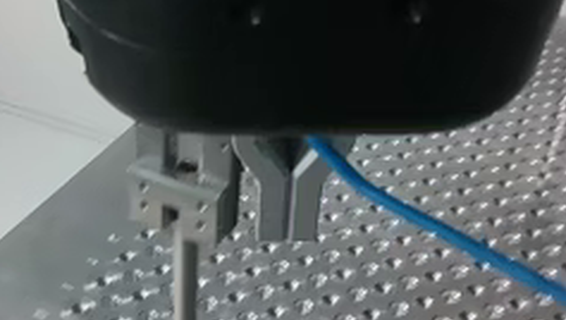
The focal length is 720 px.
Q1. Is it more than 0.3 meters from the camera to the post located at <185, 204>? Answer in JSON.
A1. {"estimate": false}

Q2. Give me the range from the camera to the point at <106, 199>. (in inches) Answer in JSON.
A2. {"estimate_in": 15.4}

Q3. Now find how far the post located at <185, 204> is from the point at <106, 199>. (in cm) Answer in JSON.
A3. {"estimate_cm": 20.0}

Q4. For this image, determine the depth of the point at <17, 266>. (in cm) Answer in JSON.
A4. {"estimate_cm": 34.3}

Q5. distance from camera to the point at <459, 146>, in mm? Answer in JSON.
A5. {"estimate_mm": 472}

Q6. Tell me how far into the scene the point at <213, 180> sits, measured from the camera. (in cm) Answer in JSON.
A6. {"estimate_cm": 20.3}

